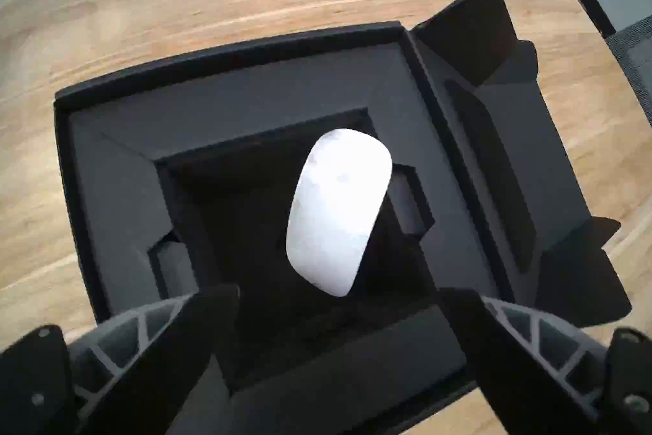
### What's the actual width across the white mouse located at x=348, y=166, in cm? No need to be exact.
roughly 5cm

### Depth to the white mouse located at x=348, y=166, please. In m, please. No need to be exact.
Approximately 0.18m.

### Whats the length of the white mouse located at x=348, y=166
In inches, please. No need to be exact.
4in.

